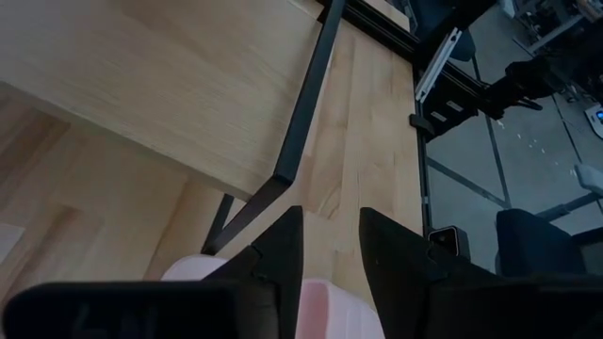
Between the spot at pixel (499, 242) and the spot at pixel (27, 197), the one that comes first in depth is the spot at pixel (27, 197).
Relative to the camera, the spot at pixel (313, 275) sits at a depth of 34.0 cm.
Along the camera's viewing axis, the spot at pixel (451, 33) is 59.9 cm out.
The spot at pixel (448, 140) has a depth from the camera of 230.6 cm.
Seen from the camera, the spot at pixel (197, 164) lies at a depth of 16.6 cm.
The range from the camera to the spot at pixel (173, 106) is 17.4 cm.
